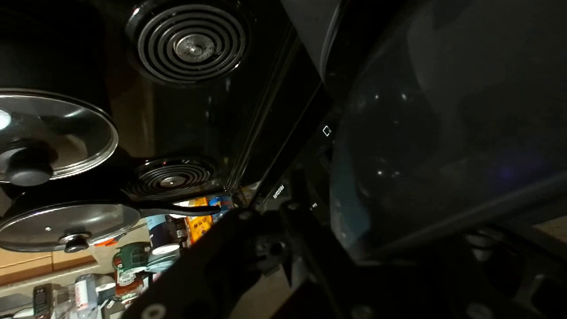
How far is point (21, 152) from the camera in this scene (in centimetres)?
36.3

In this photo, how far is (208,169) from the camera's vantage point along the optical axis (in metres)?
0.84

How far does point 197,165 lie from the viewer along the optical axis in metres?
0.80

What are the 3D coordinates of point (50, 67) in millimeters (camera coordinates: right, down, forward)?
(-259, -102, 358)

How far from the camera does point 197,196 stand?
98.4 cm

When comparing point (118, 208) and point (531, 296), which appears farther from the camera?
point (118, 208)

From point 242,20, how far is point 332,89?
0.908ft

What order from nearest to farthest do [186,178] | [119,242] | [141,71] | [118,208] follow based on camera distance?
[141,71], [118,208], [186,178], [119,242]

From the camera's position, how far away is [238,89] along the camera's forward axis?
59.3cm

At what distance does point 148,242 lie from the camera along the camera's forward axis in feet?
4.61

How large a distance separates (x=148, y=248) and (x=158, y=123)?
982mm

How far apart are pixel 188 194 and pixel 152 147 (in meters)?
0.29

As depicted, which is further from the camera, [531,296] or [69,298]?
[69,298]

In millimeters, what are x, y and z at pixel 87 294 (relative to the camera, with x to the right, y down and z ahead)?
(-917, 622, 1502)

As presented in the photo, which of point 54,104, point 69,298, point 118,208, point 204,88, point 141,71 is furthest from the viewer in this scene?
point 69,298

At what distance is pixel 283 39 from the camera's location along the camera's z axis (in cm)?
51.6

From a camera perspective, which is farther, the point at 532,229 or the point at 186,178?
the point at 186,178

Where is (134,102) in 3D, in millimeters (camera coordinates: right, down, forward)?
(-248, -95, 533)

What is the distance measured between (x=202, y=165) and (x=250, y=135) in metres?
0.16

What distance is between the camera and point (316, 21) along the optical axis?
209mm

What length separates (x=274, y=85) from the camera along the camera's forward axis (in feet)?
1.96

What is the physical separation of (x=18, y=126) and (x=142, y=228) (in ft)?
3.19

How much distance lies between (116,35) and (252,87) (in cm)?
24.5
